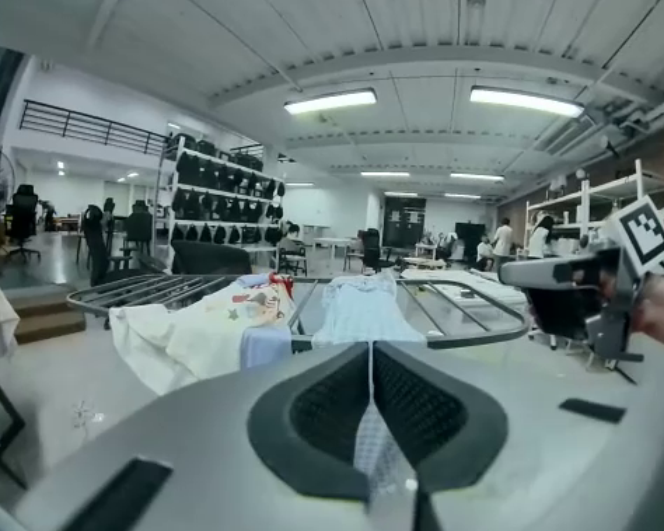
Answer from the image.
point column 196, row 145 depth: 2.33 m
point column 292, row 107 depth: 2.22 m
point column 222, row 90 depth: 2.36 m
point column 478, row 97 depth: 1.35 m
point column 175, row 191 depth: 2.18 m
